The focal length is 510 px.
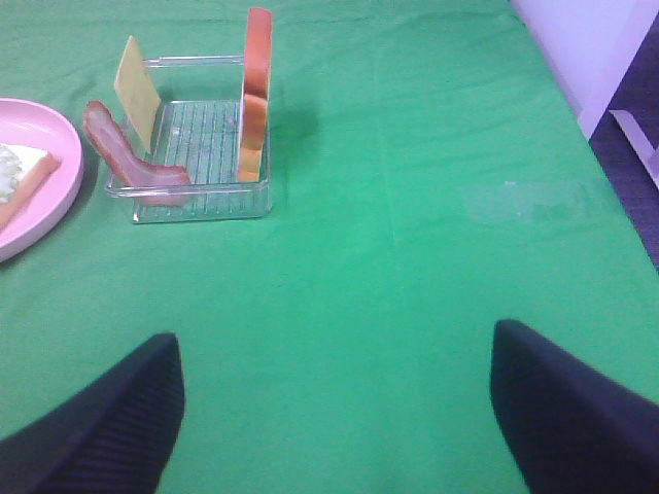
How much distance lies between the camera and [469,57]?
0.626 m

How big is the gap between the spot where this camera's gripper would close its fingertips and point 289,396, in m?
0.252

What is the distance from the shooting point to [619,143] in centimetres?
160.6

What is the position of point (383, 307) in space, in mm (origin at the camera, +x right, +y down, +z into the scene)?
(43, 61, 403)

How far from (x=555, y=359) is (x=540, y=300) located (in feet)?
1.111

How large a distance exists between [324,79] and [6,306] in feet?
1.270

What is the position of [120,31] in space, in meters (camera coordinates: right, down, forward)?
(-0.259, -0.246, 0.646)

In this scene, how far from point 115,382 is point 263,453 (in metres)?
0.268

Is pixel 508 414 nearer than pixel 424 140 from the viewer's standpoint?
Yes

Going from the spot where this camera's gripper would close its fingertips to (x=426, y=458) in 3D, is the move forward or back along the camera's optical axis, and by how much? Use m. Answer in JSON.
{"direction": "forward", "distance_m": 0.212}

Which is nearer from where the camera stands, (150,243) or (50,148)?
(150,243)

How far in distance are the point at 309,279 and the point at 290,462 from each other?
0.139 meters

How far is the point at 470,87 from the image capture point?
1.927 feet

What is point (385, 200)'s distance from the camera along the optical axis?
475mm

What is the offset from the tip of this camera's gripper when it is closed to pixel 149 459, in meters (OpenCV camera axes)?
(-0.035, 0.013, -0.021)

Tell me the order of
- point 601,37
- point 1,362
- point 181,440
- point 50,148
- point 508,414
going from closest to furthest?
point 508,414 → point 181,440 → point 1,362 → point 50,148 → point 601,37

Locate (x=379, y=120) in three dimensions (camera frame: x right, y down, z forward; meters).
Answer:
(0.053, -0.115, 0.547)

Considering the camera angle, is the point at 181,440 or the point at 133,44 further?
the point at 133,44

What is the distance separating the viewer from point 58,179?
47.6 centimetres

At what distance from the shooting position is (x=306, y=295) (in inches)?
16.08

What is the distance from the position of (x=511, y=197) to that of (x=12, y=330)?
0.428 metres

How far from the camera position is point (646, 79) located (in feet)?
5.834

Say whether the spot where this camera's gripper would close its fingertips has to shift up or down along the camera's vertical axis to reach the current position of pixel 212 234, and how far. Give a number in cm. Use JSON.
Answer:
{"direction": "up", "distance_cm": 2.7}

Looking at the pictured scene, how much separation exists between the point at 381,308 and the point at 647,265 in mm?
229

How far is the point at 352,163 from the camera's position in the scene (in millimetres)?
506

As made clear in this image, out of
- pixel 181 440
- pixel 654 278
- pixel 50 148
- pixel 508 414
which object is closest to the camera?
pixel 508 414

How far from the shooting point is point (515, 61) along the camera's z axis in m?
0.623
